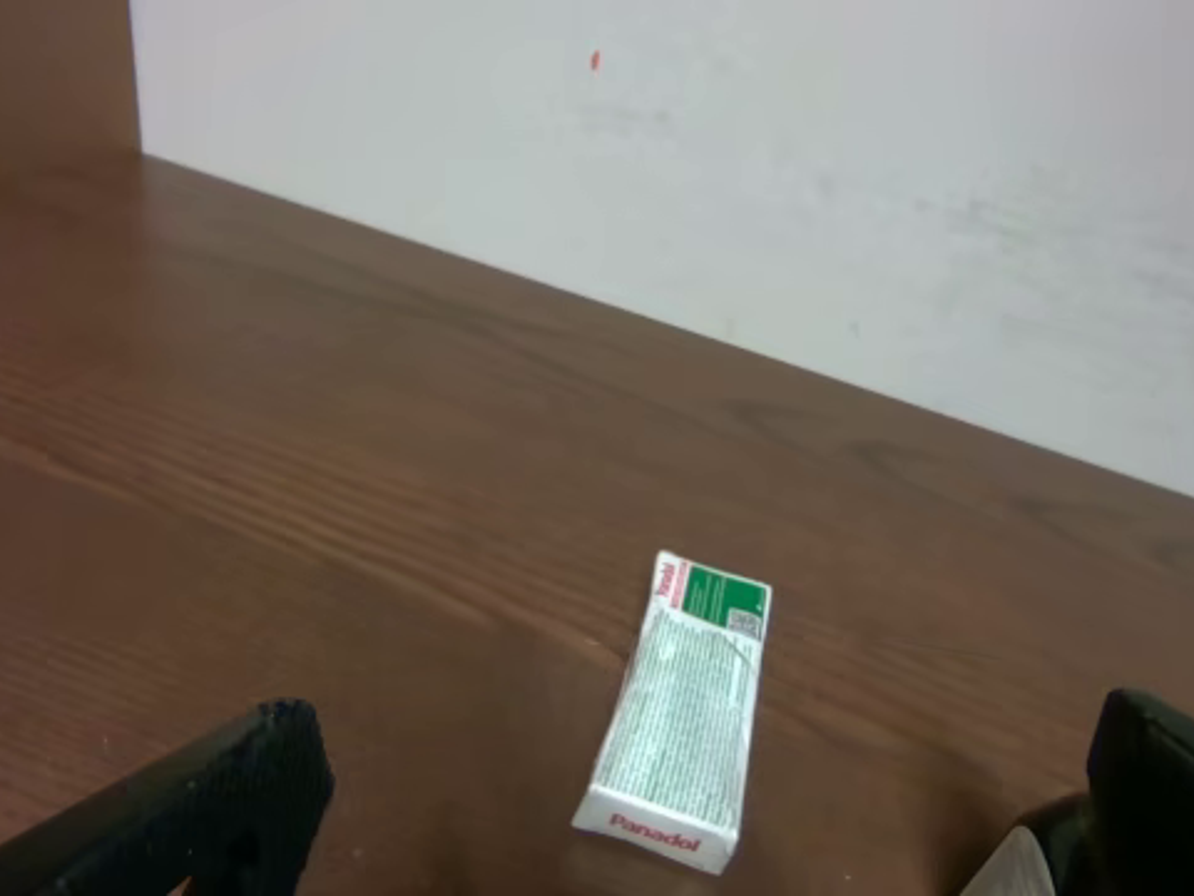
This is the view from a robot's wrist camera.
1. I'm wondering whether the green-and-white box seen at (665, 797) is less wide than 1 inch.
No.
